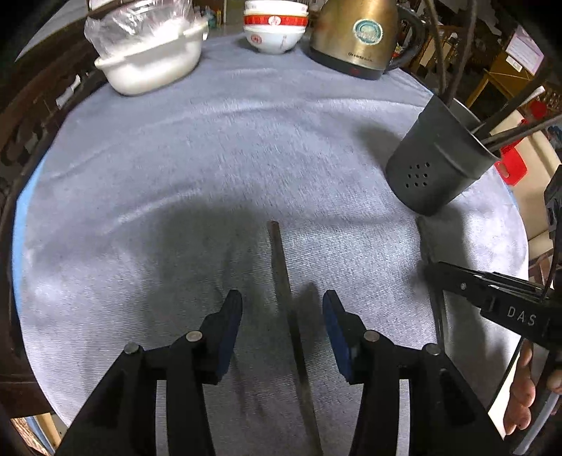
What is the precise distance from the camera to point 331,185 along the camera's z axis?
175 millimetres

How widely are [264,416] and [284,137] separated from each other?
23.0 cm

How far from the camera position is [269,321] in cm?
13.0

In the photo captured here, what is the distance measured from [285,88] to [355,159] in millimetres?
143

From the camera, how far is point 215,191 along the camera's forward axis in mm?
160

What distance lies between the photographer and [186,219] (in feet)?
0.485

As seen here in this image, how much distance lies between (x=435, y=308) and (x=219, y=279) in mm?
177

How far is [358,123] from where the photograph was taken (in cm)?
21.9

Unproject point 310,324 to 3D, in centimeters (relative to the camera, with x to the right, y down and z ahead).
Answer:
(1.9, 5.4, 13.2)

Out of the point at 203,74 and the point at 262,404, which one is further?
the point at 203,74

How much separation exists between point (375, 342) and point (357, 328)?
1.2 cm

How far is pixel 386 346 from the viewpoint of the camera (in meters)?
0.070

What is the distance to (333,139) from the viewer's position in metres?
0.199

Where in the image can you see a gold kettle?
(358, 39)

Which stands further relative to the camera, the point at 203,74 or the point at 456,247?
the point at 203,74

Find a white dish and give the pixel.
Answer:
[150, 59]

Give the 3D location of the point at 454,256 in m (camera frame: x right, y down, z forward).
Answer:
(0.176, 0.016, 0.166)

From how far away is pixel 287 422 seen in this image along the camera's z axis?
0.342 ft

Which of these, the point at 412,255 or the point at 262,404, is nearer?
the point at 262,404

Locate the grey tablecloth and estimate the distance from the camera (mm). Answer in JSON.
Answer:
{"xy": [210, 147], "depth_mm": 178}
